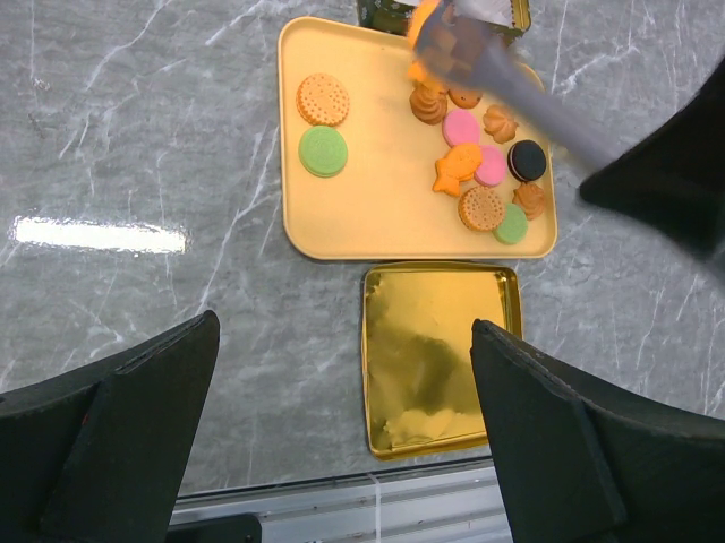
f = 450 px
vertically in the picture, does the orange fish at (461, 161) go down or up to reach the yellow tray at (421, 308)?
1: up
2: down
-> 2: down
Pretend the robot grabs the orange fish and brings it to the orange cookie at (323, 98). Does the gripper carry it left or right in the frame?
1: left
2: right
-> 1: left
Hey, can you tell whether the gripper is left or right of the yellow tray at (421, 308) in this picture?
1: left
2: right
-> 1: left
